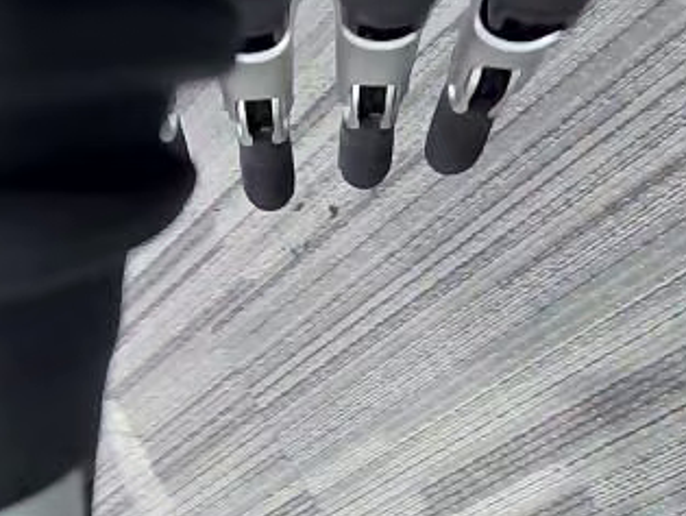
From the lens, the surface at column 599, row 351 is about 517 millimetres away.
Of the surface at column 168, row 467 and the surface at column 430, row 336, the shallower in depth is the surface at column 430, row 336.
The camera sees the surface at column 399, row 364 at a depth of 577 millimetres.
The picture puts the surface at column 216, row 436 at a depth of 654 millimetres.
The camera's distance to the surface at column 645, row 199 comes out to 510 millimetres.
The surface at column 458, row 264 lies at roughly 560 millimetres from the camera.
